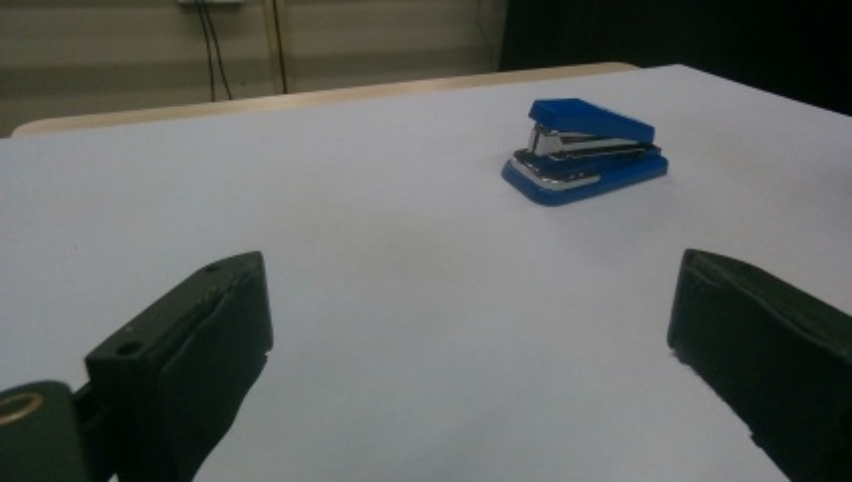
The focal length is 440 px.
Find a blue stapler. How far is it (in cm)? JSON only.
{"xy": [589, 155], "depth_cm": 30.9}
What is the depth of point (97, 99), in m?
1.158
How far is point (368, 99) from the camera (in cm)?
42.7
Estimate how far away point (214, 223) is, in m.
0.256
